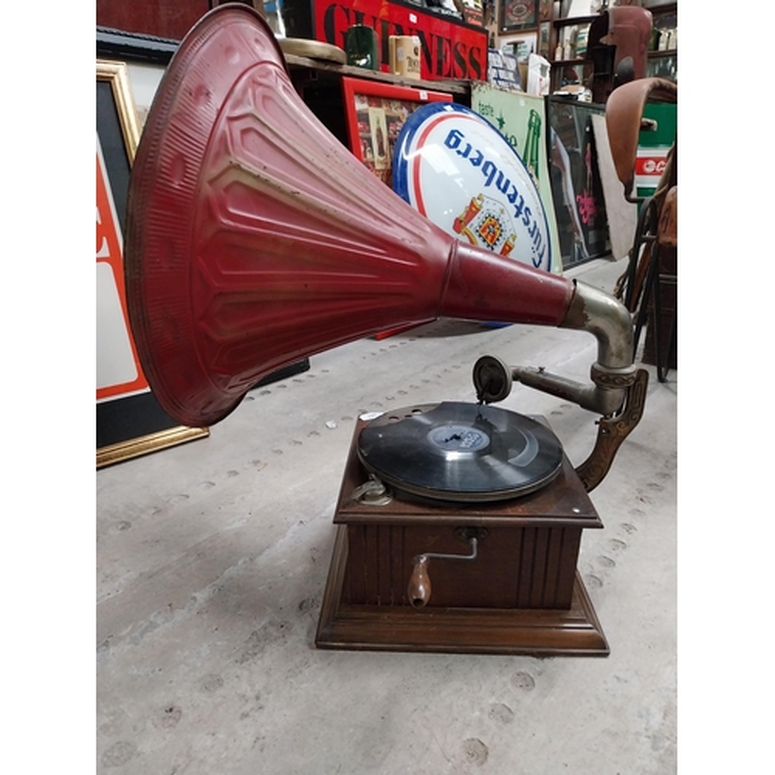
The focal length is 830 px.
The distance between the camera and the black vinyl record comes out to 104 centimetres.
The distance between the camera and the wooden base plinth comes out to 102 centimetres.
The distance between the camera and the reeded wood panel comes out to 101 centimetres.
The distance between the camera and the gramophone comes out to 93 centimetres.
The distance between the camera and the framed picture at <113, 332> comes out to 150 centimetres.
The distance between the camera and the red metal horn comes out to 89 centimetres.
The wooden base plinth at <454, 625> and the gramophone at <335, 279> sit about 44 centimetres from each other.
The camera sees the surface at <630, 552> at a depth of 119 centimetres.
